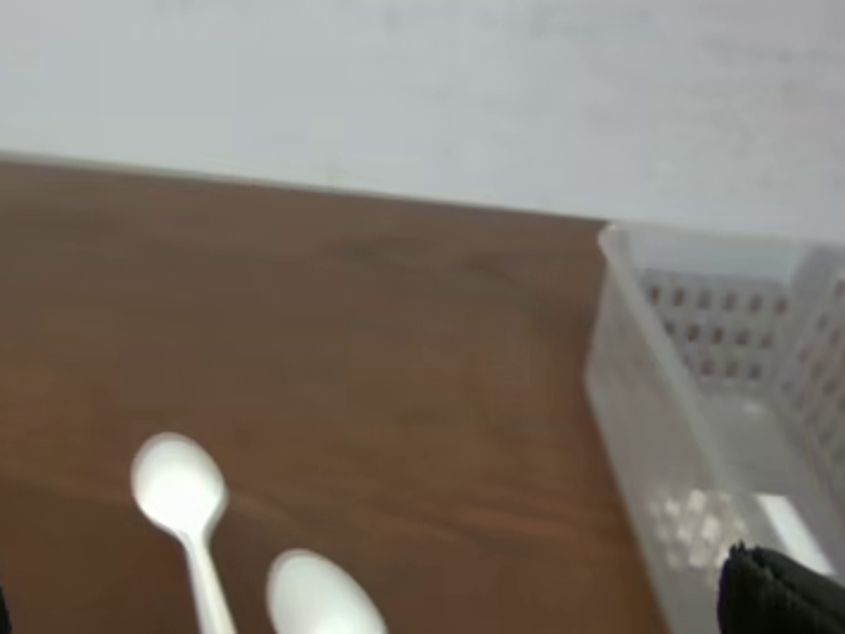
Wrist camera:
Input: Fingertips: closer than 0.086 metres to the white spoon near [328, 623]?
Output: No
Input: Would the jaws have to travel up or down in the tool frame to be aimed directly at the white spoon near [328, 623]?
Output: Down
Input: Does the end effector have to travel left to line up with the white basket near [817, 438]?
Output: No
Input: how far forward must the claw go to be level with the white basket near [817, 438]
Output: About 23.9 centimetres
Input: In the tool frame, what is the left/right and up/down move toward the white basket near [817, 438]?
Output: Right by 22.7 centimetres, down by 14.5 centimetres
